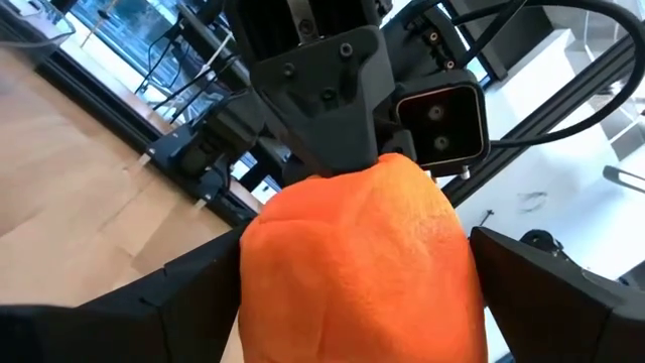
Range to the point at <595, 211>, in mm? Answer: 2762 mm.
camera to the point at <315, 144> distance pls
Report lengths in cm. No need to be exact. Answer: 13 cm.
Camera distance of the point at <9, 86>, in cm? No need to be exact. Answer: 39 cm.
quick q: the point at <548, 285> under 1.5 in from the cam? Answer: No.
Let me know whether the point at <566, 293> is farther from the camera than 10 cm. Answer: No.
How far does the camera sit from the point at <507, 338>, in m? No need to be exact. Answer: 0.09 m.
